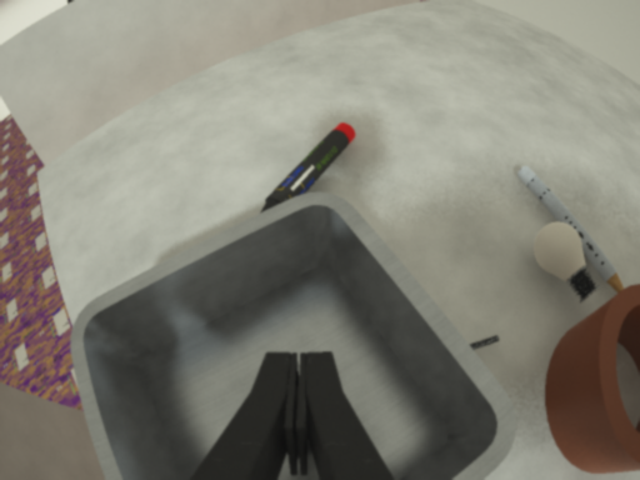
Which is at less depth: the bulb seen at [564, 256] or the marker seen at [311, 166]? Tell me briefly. the bulb
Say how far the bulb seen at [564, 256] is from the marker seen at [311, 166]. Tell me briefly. Looks like 17.1 cm.
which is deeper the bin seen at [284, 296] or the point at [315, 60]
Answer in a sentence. The point at [315, 60] is the farther one.
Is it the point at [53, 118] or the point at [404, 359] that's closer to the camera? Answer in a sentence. It's the point at [404, 359].
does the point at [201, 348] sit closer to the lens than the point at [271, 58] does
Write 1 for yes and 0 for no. 1
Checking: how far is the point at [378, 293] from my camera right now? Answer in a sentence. That's 14.3 cm.
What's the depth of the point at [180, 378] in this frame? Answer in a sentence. The point at [180, 378] sits about 15.3 cm away.
